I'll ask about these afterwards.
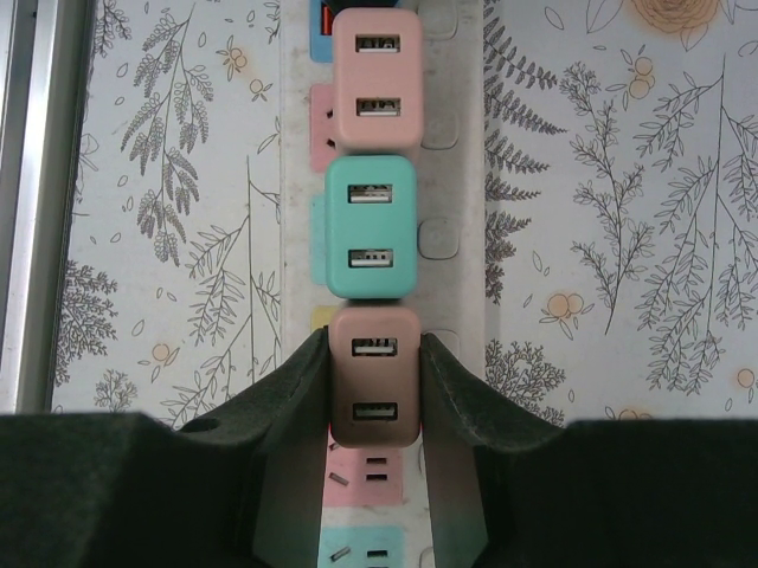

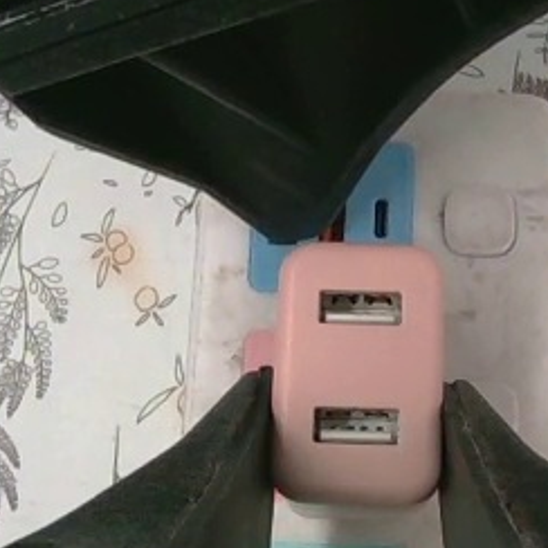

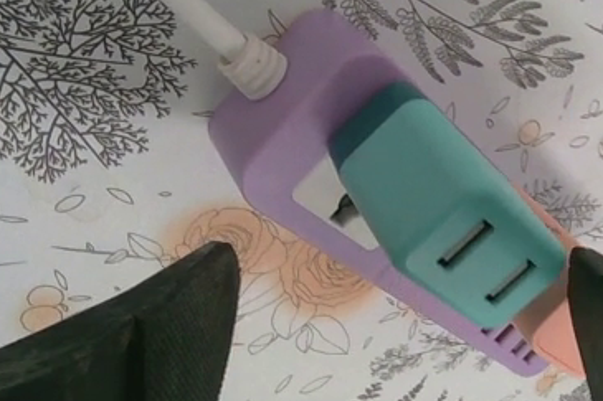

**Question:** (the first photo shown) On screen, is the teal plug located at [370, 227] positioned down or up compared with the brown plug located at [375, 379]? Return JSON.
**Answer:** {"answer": "up"}

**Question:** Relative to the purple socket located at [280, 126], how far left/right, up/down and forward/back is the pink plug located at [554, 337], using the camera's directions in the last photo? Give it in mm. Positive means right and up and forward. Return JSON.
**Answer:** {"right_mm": 65, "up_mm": -51, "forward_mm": 10}

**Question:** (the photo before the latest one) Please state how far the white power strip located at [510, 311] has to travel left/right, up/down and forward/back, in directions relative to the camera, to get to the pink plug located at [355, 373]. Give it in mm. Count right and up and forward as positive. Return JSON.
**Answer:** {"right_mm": -31, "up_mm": -8, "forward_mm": -52}

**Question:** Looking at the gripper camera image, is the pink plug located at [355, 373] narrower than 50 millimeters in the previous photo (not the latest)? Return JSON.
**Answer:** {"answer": true}

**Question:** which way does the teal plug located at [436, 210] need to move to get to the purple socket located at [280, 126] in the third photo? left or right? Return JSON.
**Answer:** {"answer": "left"}

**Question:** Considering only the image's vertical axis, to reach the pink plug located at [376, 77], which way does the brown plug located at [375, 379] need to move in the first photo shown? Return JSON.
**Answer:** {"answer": "up"}

